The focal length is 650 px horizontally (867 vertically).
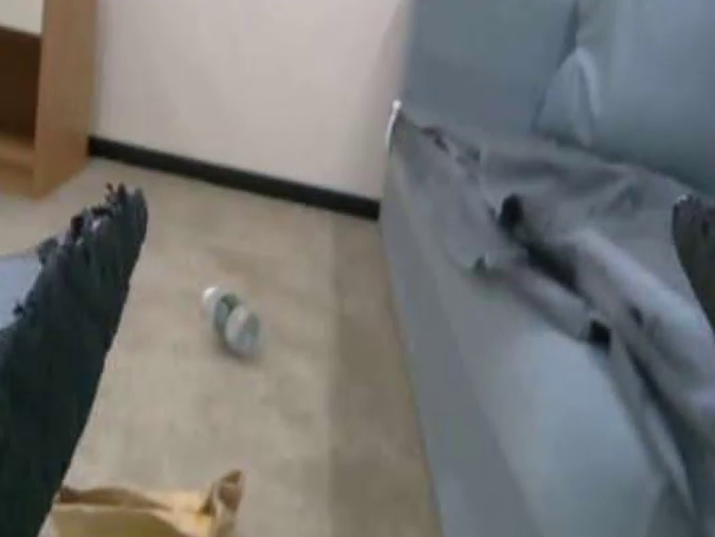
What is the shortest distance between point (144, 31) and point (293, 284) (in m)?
0.779

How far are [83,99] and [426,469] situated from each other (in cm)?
120.5

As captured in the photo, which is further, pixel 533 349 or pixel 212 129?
pixel 212 129

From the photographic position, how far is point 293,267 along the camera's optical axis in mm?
1471

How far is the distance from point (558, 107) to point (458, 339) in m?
1.009

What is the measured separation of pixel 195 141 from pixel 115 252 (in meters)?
1.796

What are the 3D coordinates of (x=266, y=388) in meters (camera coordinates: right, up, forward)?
(-0.141, -0.140, 1.019)

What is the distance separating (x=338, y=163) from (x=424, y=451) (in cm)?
101.3

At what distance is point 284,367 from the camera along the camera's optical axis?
1088 millimetres

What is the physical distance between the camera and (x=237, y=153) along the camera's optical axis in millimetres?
1841

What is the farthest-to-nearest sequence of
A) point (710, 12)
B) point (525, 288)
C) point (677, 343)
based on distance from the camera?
point (710, 12) > point (525, 288) > point (677, 343)

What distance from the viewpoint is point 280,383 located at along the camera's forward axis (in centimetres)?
104.4

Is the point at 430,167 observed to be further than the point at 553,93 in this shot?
No

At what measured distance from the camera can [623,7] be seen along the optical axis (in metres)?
1.440

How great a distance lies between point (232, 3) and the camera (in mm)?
1753

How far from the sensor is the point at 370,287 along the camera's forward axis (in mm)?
1474

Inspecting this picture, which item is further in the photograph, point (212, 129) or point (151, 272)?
point (212, 129)

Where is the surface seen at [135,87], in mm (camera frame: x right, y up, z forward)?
(-622, 381, 1782)

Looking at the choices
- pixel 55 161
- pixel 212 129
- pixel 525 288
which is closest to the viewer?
pixel 525 288

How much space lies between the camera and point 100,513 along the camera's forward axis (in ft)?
2.068

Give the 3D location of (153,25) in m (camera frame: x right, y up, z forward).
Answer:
(-0.563, 0.503, 1.752)

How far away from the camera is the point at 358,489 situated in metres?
0.863

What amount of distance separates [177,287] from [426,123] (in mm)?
530
